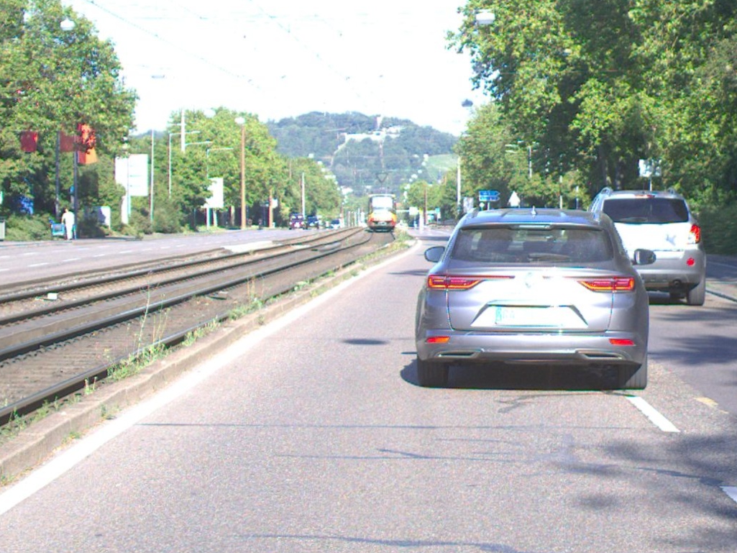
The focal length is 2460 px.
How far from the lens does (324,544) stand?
11.2 metres

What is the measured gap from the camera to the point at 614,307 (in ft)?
59.5

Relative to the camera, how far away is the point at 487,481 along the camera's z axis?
13.7 meters

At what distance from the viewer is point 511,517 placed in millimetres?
12134

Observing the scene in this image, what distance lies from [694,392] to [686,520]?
832 centimetres

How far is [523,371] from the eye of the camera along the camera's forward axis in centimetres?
1803

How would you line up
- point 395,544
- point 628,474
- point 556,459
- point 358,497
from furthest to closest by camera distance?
1. point 556,459
2. point 628,474
3. point 358,497
4. point 395,544

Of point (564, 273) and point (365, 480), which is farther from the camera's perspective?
point (564, 273)

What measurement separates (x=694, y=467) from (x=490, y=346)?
371 centimetres

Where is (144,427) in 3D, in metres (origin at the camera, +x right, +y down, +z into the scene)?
(-1.49, 1.00, 16.56)

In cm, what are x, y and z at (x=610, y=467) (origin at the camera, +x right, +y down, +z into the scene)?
(141, 111, 1437)

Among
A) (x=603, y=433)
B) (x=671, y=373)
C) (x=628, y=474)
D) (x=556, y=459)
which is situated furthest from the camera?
(x=671, y=373)

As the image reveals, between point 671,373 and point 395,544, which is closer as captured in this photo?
point 395,544

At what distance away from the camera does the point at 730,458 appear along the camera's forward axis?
15.1 meters

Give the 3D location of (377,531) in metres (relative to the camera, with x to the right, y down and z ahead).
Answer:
(0.04, 1.18, 11.51)

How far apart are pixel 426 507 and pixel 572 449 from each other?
2969mm

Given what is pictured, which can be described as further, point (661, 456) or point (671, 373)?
point (671, 373)

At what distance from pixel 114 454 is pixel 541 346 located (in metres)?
4.31

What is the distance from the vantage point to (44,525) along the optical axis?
38.2ft

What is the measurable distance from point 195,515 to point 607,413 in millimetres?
6446

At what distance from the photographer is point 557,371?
18.1m

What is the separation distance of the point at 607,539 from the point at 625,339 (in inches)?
273

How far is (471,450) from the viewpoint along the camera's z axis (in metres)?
15.3
